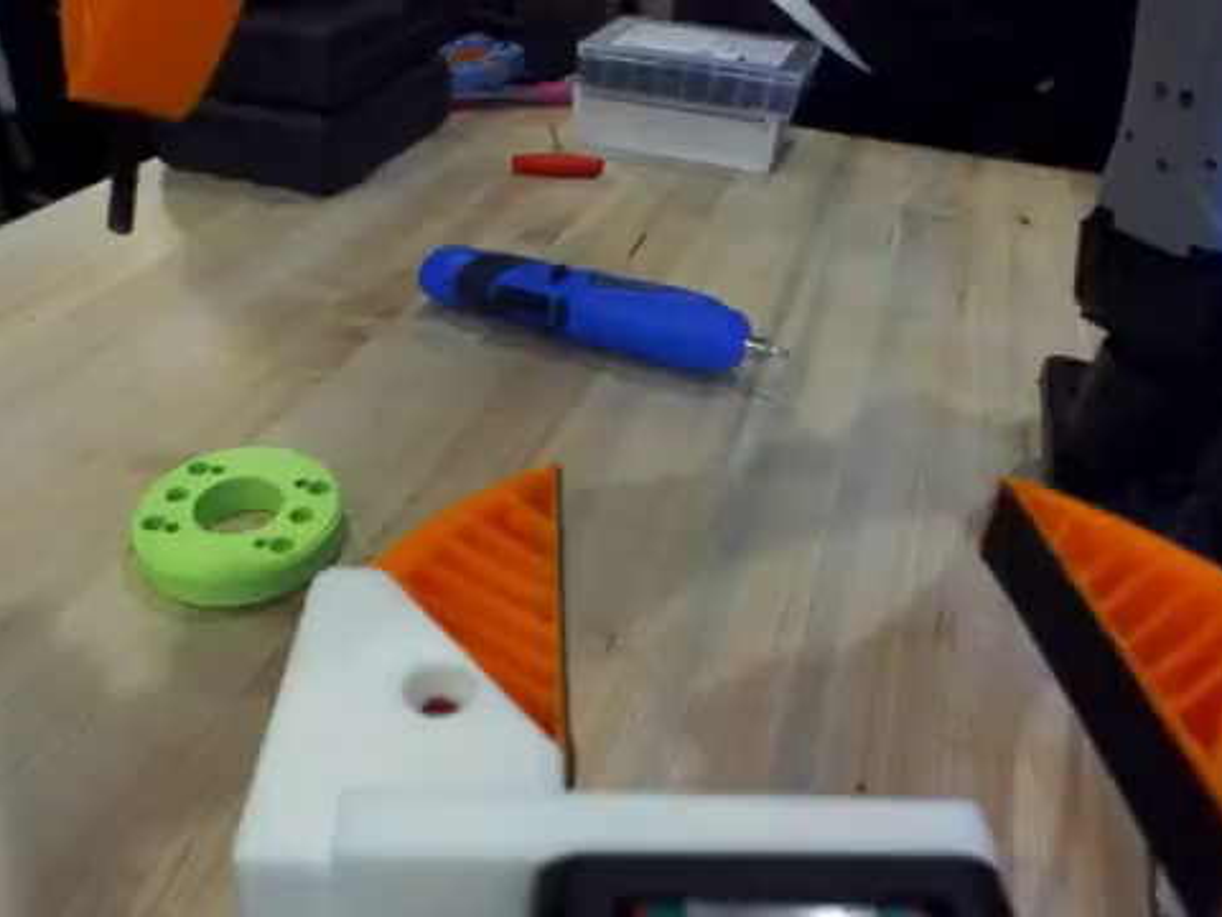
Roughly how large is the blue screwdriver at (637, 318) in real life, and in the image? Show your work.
True span ≈ 22.8 cm
Edge pixels: (424, 265), (785, 355)
Span in the image = sqrt((785 - 424)^2 + (355 - 265)^2) = 372 px
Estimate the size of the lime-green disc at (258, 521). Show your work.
True span ≈ 8.4 cm
Edge pixels: (137, 552), (342, 500)
Span in the image = sqrt((342 - 137)^2 + (552 - 500)^2) = 211 px
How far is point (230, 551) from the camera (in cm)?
37.9
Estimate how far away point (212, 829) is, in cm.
30.4
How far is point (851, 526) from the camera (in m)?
0.44
